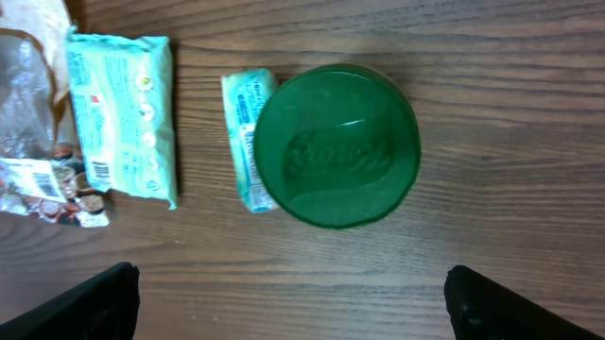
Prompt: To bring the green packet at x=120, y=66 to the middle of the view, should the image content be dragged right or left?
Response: right

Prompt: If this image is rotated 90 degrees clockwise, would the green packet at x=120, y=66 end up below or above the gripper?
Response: above

